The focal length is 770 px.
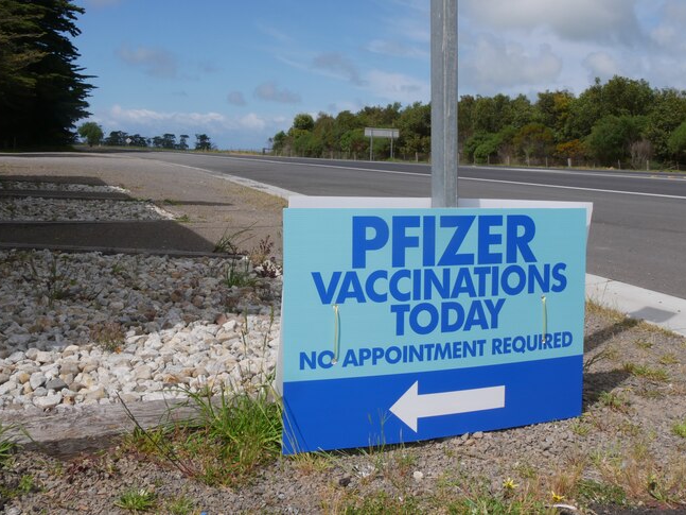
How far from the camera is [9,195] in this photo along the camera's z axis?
12.3 metres

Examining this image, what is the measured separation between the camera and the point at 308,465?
3183 millimetres

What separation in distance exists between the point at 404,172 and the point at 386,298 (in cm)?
3069

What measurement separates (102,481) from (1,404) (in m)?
0.89

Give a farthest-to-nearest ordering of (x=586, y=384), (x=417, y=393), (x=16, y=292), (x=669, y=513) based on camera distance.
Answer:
(x=16, y=292), (x=586, y=384), (x=417, y=393), (x=669, y=513)

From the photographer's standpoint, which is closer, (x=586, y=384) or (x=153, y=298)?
(x=586, y=384)

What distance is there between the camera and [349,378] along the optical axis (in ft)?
11.1

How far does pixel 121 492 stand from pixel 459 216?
6.05 feet

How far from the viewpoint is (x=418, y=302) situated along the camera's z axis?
11.4ft

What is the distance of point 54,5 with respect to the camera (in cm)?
5813

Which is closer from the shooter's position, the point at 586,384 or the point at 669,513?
the point at 669,513

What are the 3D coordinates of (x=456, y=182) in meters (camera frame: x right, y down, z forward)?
(0.54, -0.36, 3.67)

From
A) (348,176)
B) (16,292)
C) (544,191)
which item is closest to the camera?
(16,292)

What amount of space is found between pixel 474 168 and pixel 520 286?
119 feet

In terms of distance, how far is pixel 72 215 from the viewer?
34.7ft

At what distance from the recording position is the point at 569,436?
3600 millimetres

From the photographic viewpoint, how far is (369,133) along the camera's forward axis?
70.9 m

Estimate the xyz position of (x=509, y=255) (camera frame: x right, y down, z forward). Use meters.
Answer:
(0.79, -0.01, 3.67)

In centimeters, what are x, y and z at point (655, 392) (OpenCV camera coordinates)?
(168, 73, 414)

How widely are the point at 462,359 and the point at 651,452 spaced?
0.92m

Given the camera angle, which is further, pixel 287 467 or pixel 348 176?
pixel 348 176

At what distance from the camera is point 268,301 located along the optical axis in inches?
229

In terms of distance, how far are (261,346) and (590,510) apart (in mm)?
2281
